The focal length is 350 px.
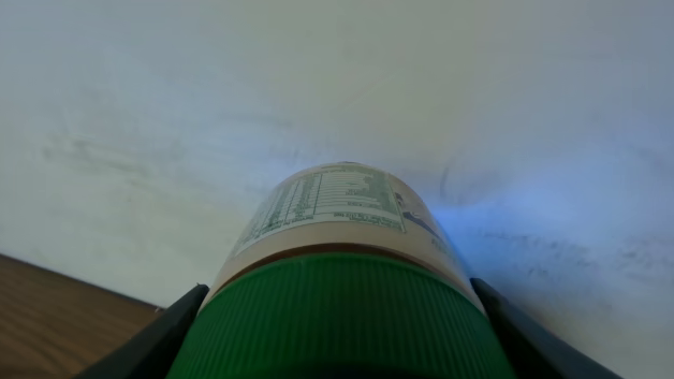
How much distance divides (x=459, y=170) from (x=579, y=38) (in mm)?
51

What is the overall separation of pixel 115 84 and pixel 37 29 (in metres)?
0.041

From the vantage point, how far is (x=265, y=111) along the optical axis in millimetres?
138

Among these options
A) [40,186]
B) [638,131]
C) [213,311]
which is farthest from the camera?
[40,186]

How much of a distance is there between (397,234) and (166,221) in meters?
0.175

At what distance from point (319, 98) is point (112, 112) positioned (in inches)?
4.43

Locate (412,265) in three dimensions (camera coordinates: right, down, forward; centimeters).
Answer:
(1.5, 1.5, 7.0)

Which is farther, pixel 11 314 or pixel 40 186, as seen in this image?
pixel 11 314

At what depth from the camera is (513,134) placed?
113 mm

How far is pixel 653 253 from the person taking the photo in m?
0.120

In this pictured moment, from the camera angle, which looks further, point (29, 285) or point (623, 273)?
point (29, 285)

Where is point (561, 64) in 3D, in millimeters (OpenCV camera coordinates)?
(63, -35, 98)

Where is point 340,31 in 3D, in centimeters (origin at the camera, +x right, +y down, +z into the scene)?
(0.1, -5.1, 11.2)

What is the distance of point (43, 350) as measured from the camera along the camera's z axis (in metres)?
0.259

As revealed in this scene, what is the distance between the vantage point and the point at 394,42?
0.357ft

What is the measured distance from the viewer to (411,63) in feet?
0.363

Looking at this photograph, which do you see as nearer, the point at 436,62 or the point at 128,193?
the point at 436,62

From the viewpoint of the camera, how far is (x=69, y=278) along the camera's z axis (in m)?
0.316

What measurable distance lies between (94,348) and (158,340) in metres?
0.262

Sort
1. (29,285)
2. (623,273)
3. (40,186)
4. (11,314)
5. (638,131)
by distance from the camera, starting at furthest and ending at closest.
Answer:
(29,285)
(11,314)
(40,186)
(623,273)
(638,131)

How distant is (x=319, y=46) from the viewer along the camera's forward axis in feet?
0.383

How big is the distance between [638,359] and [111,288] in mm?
360

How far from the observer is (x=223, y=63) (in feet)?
0.435
